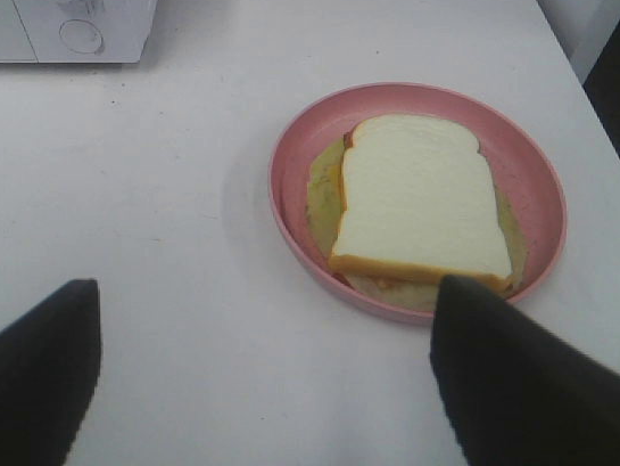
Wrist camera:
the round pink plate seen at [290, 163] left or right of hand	right
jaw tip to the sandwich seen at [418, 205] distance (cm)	26.9
